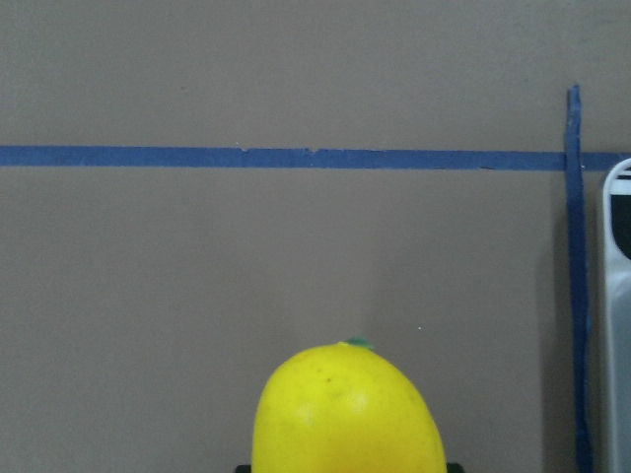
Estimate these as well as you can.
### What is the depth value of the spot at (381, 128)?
Close to 22.9cm.

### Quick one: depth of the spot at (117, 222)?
Close to 21.8cm.

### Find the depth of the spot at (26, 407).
I'd estimate 21.0cm.

